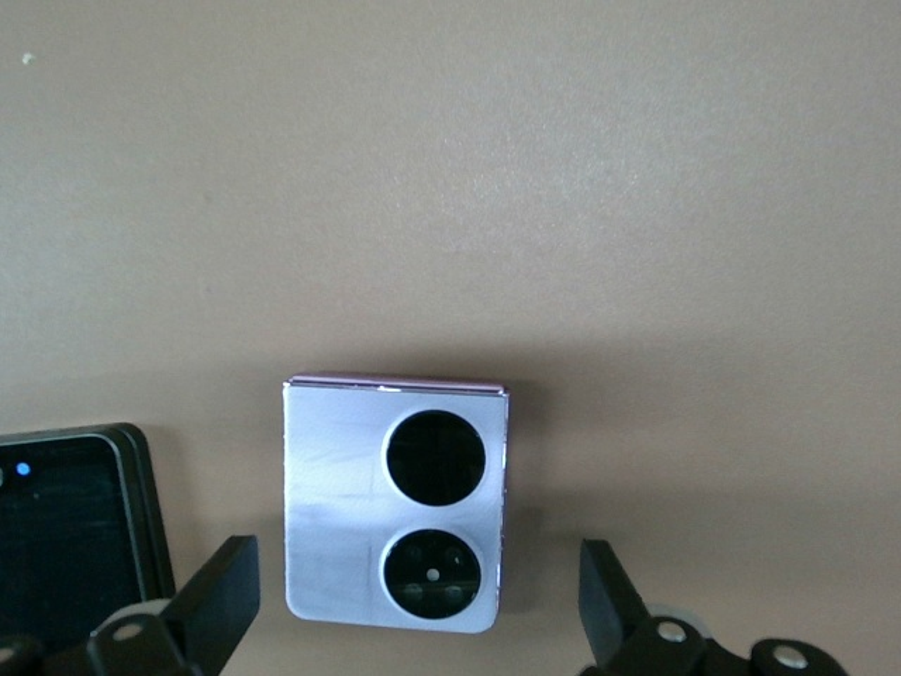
[request] Robot, how far forward along the gripper's axis is the small black phone at x=78, y=514 from your fingertips?
[reply] about 1.1 inches
[request] Must the jaws be moved left so they line up with the small black phone at x=78, y=514? True or false?
[reply] true
[request] How far away along the pointing direction is the lilac phone at x=394, y=502 from the gripper fingertips?
[reply] about 0.7 inches
